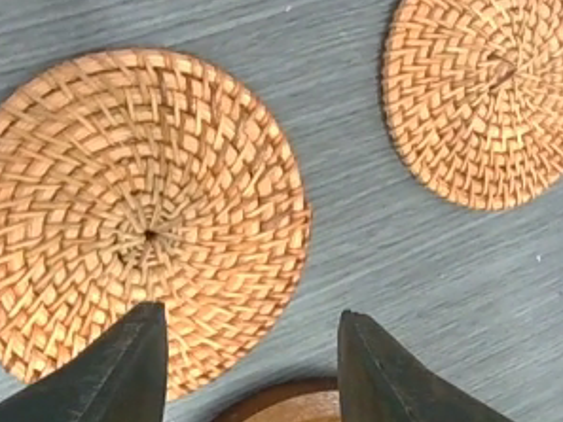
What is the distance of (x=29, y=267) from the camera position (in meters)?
0.202

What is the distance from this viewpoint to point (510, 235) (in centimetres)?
28.0

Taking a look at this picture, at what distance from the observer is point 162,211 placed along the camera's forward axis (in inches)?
8.49

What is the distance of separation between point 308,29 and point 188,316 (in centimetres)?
9.5

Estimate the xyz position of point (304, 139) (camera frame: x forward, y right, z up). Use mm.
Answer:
(236, 7, 23)

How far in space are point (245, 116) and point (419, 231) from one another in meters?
0.081

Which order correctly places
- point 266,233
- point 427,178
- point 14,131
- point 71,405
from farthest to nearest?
1. point 427,178
2. point 266,233
3. point 14,131
4. point 71,405

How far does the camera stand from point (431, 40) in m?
0.241

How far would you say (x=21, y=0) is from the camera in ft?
0.634

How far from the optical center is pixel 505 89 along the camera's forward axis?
25.7cm

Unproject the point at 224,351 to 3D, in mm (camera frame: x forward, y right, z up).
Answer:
(233, -18, -44)

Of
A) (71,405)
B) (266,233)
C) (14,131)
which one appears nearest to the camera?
(71,405)

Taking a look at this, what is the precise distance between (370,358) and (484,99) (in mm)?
164

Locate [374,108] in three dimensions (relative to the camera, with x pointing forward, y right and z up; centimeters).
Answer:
(24.4, 3.0, 3.3)

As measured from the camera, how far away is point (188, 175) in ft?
0.710

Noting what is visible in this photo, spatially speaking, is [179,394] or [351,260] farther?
[351,260]

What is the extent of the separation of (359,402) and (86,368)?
0.040 metres

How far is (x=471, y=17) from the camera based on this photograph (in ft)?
0.808

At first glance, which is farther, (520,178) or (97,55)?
(520,178)

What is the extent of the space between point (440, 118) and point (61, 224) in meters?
0.126

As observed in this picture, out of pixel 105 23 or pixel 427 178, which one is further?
pixel 427 178

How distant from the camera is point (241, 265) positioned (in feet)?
0.752

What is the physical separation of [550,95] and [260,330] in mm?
131
